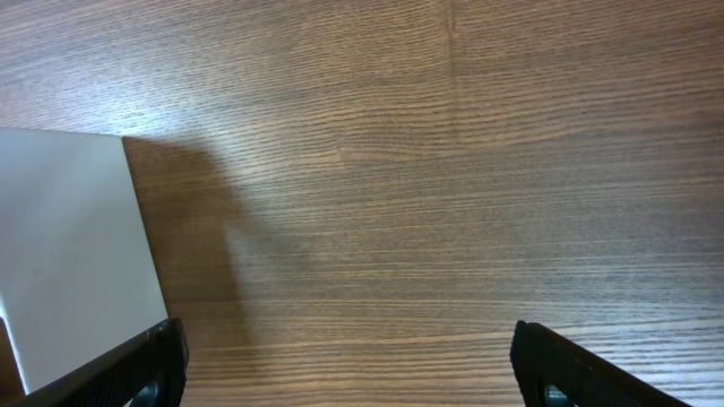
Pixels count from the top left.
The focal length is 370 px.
pixel (161, 111) vs pixel (713, 167) nearer: pixel (713, 167)
Euclidean pixel (354, 36)–pixel (545, 202) (meters): 0.158
viewer distance to pixel (354, 36) (meters): 0.232
range to pixel (315, 172) (meters): 0.245
pixel (222, 20) depth estimate (meters): 0.244
